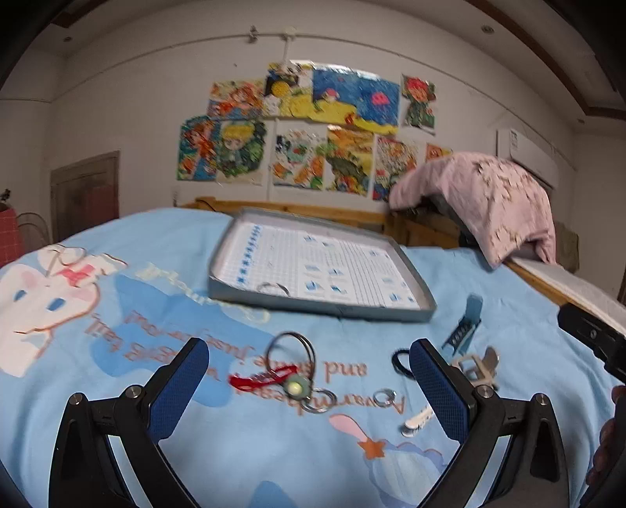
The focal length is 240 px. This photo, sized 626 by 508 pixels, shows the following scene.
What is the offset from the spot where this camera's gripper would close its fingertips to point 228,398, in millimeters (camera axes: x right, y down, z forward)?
(-64, 65, 33)

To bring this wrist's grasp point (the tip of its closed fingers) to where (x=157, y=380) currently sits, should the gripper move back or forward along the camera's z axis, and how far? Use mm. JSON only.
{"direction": "back", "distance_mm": 64}

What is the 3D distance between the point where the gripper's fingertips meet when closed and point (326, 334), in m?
0.164

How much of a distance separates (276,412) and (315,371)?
0.221 feet

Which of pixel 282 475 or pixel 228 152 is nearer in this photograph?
pixel 282 475

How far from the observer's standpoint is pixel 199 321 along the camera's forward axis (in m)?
0.250

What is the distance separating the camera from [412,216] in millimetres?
1125

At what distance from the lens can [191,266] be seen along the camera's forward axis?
0.333 m

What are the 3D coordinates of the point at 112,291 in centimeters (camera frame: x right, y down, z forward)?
(-22.7, 2.2, 20.8)

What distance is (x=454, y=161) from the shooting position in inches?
26.85

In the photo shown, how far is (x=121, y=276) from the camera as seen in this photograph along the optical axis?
0.237 metres

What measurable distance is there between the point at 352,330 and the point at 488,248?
488 millimetres

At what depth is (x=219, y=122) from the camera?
1.065m

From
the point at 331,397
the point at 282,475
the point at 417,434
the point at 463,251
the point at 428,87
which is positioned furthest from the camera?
the point at 428,87

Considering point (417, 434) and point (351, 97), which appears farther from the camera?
point (351, 97)

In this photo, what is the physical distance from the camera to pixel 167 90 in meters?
0.937

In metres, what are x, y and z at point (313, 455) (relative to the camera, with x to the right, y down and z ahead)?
(0.003, 0.129, 0.134)

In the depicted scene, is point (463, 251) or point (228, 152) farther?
point (228, 152)

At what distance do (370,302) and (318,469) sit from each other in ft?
0.942

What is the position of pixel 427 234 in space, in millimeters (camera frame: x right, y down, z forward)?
(544, -176, 1010)

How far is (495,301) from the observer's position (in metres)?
0.370

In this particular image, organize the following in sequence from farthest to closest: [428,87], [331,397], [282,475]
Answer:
[428,87] > [331,397] > [282,475]

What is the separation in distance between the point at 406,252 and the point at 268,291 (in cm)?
42.2

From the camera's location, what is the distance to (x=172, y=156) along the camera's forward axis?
43.57 inches

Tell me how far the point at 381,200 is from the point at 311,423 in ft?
4.280

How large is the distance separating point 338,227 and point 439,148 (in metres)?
1.174

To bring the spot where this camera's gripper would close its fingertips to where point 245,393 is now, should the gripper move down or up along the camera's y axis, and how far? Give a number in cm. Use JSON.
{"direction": "down", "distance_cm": 6.6}
